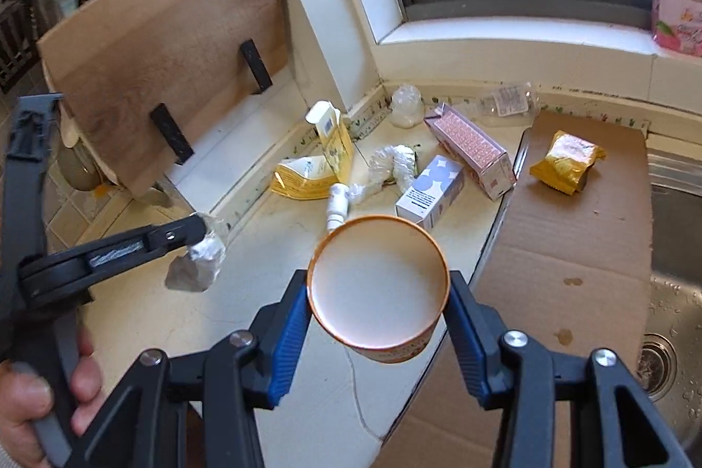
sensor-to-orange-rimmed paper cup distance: 105 millimeters
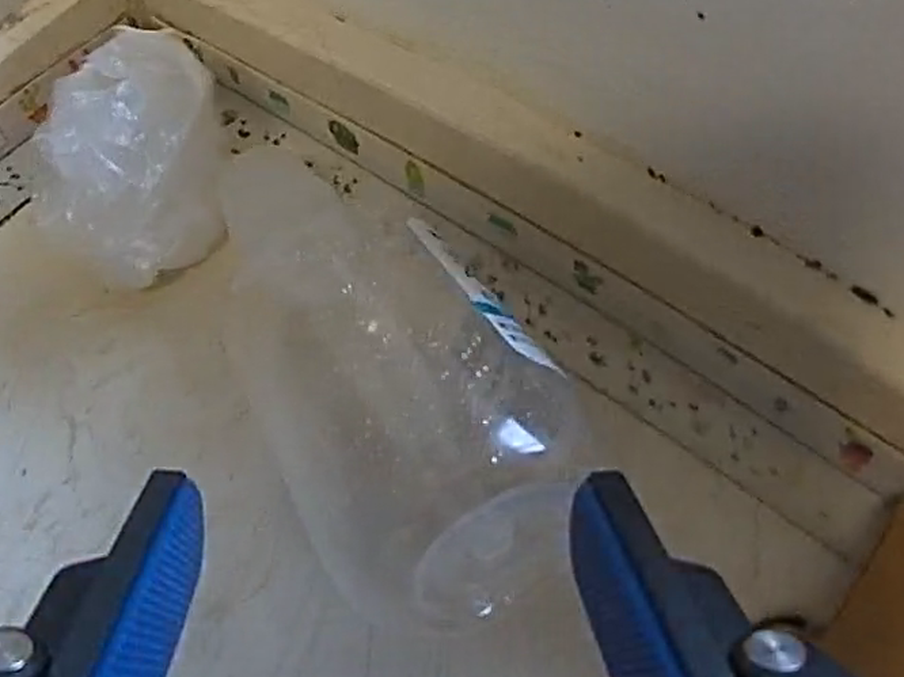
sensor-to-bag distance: 184 millimeters
